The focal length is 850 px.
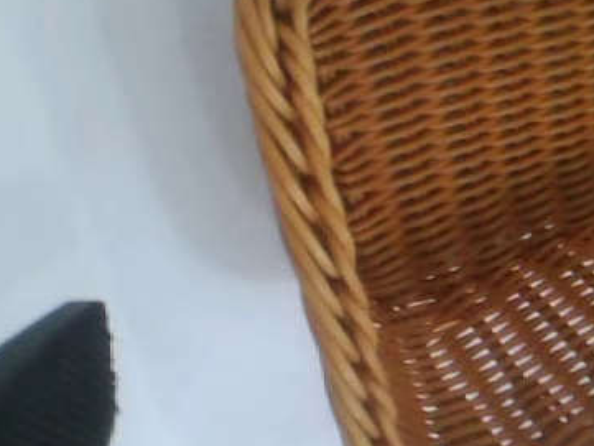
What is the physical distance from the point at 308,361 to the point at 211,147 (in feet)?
0.29

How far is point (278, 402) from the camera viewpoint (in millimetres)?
313

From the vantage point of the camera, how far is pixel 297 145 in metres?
0.17

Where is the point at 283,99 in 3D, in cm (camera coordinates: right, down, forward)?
(-0.3, -2.5, 17.0)

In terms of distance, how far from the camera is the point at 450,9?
267 mm

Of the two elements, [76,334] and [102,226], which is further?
[102,226]

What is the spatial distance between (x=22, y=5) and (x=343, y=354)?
133mm

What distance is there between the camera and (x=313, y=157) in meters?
0.18

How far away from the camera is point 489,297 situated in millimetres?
301

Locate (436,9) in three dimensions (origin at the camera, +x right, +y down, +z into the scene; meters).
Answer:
(0.044, -0.068, 0.265)

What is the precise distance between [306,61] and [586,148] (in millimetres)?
175

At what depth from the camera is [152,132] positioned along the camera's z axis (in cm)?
26.5

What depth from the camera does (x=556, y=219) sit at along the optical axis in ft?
1.03

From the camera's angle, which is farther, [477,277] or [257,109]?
[477,277]

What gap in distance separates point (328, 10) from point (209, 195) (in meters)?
0.07

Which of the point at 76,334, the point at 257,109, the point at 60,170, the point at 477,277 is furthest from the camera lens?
the point at 477,277

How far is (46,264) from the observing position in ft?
0.87

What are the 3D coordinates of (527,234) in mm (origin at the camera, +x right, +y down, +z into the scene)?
(86, 4, 311)

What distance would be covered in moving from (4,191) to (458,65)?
0.476ft

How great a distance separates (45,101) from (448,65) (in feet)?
0.41

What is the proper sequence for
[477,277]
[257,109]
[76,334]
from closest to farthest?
[76,334]
[257,109]
[477,277]

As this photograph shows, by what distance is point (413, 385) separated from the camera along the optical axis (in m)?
0.28

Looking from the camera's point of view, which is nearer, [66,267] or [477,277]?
[66,267]
